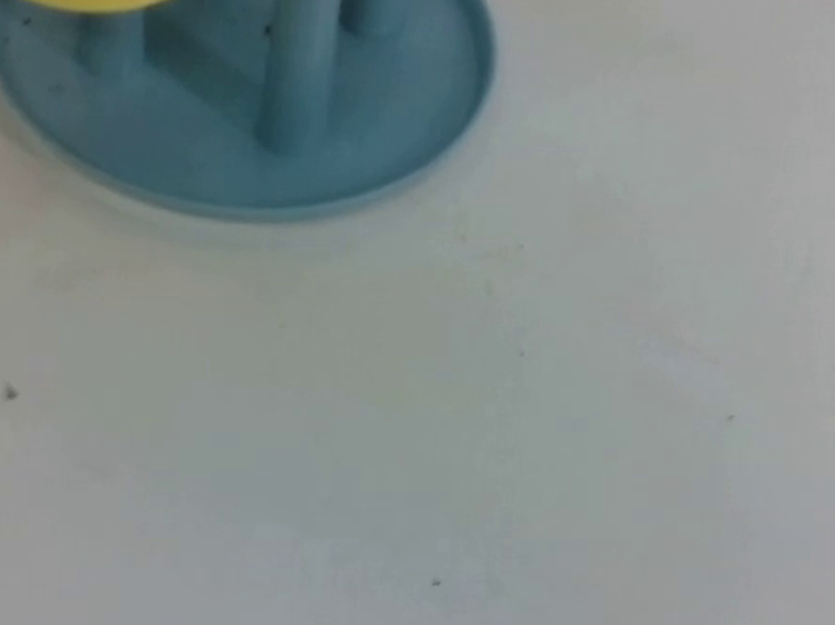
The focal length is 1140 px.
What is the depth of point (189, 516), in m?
0.329
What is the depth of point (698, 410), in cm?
37.6
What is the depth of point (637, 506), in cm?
35.4
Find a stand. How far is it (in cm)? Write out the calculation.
Location: (238, 135)
Edges: (4, 91), (486, 91)
Span in pixels = 486 - 4 = 482 px
Real span ≈ 17.2 cm
Depth = focal length · real span / span in pixels = 1140 · 17.2 / 482 = 40.7 cm
